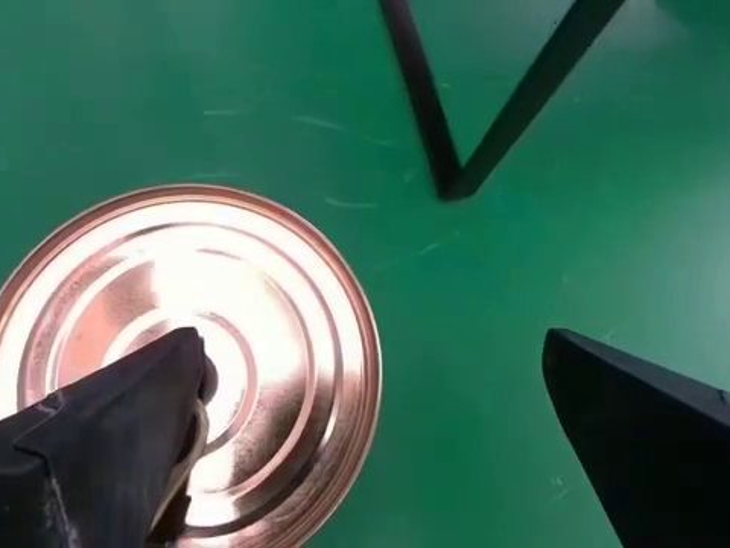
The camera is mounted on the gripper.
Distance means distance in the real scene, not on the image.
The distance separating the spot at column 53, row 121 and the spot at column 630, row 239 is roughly 0.209 m.
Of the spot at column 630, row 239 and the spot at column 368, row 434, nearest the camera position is the spot at column 368, row 434.
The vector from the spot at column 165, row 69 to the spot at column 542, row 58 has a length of 0.134 m.
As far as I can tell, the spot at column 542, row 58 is 0.112 m from the camera.
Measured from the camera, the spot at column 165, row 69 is 0.178 m away.
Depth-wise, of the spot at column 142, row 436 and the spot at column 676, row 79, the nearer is the spot at column 142, row 436.
